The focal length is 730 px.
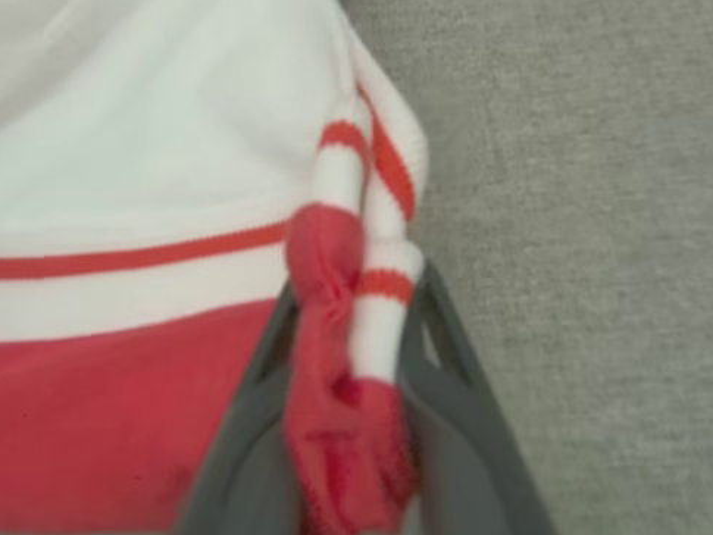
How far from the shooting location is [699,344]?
5.05 inches

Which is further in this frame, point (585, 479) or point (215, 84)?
point (215, 84)

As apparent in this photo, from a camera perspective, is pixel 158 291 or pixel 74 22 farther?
pixel 74 22

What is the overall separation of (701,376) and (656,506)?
0.95 inches

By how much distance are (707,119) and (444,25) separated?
6.4 cm

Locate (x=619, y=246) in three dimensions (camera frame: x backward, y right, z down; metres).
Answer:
(-0.139, 0.051, -0.004)

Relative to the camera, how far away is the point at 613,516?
0.12 meters

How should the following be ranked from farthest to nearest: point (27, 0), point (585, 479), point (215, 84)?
point (27, 0) → point (215, 84) → point (585, 479)

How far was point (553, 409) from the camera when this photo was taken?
0.414 ft

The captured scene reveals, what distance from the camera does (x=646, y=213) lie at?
141 millimetres

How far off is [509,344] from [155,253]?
0.221 feet

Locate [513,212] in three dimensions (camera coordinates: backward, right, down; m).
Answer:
(-0.145, 0.032, -0.011)

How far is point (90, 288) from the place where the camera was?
13.4cm

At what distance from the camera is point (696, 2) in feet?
0.55

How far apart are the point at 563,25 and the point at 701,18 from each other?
32 mm

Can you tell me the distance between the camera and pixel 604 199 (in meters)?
0.14

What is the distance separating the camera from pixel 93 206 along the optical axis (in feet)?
0.46

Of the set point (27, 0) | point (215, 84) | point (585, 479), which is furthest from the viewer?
point (27, 0)

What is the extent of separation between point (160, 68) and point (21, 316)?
57 millimetres

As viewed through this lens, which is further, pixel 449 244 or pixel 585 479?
pixel 449 244

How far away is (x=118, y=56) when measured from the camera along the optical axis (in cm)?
15.4

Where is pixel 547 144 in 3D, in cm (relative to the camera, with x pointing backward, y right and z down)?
(-15.1, 4.1, -2.6)
